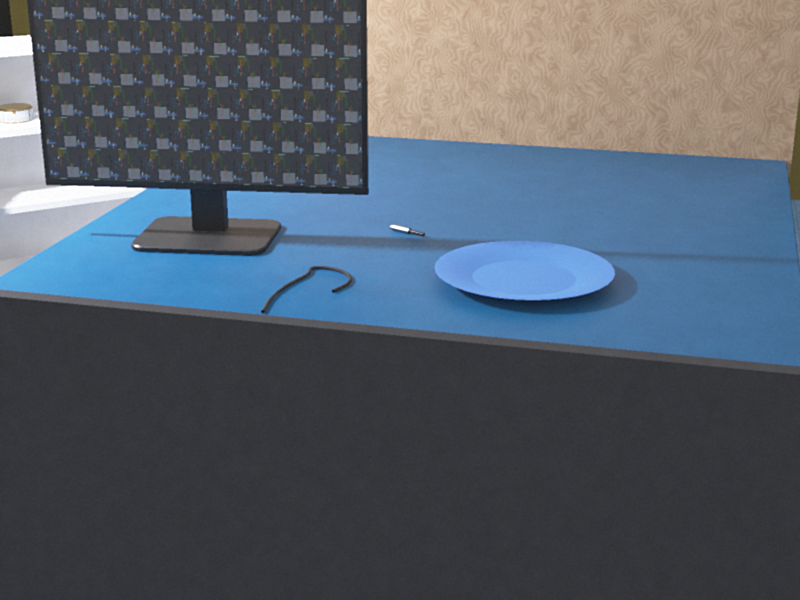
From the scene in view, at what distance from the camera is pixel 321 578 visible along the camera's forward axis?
1371 mm

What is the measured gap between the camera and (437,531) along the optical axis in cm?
131.3

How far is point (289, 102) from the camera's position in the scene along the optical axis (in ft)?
6.42

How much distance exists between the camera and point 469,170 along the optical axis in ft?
8.09

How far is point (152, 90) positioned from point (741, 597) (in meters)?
1.21

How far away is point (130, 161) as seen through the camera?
2.02m

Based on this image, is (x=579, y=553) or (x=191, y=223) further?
(x=191, y=223)

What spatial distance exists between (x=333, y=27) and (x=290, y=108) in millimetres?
145

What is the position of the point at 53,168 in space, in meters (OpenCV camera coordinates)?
(-0.566, -0.215, 2.040)

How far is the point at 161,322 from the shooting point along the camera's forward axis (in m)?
1.31

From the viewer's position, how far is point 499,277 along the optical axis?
73.35 inches

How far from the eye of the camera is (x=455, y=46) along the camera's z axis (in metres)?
2.63

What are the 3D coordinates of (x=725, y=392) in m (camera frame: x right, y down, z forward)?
(0.308, 0.087, 1.180)

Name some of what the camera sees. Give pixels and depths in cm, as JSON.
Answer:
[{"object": "plate", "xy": [524, 270], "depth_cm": 189.3}]

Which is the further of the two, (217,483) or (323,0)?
(323,0)

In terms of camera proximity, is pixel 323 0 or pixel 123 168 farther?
pixel 123 168

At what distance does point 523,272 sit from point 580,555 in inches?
26.64
